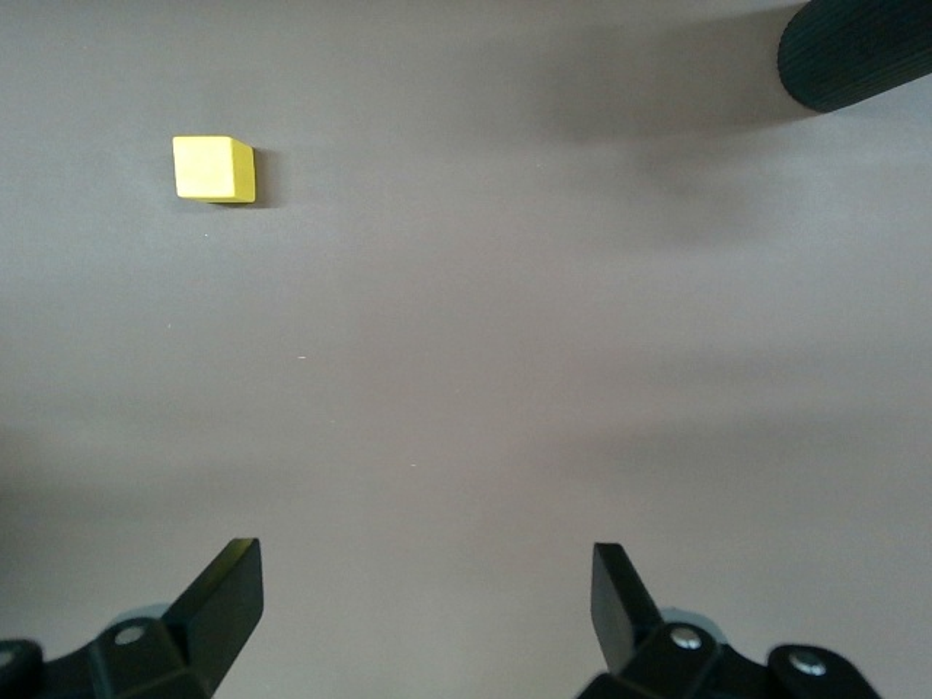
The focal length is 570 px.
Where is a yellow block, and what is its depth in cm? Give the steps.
Position in the image: (213, 166)
Edges: (174, 169), (255, 169)
Size in the image = 255 − 174 = 81 px
Physical size ≈ 6.7 cm
Depth = focal length × physical size ÷ size in the image = 570 × 6.7 ÷ 81 = 47.1 cm
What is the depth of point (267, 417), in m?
0.557
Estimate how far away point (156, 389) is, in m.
0.553
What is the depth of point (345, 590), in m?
0.591
